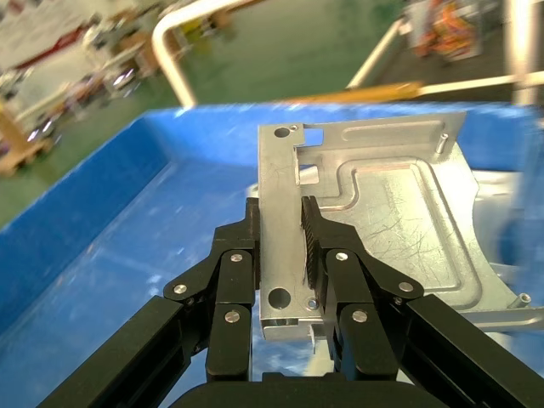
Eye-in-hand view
range to the plate near (396,230): 18.5 cm
the plate near (396,230) to pixel (192,257) straight line: 27.7 cm
how much farther pixel (28,250) is than pixel (417,318): 32.4 cm
pixel (192,257) depth value: 41.2 cm
depth of pixel (231,328): 9.2 cm
